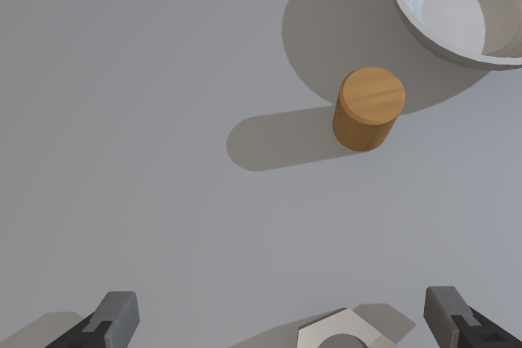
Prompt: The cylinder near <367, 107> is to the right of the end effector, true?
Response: Yep

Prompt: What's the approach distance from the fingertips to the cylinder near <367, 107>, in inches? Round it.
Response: 1 in

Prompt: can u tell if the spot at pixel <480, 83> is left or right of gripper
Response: Right

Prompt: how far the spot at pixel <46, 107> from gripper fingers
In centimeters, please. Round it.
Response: 14 cm

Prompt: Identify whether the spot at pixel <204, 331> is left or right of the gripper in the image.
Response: Left

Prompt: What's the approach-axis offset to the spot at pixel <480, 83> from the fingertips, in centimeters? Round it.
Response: 6 cm

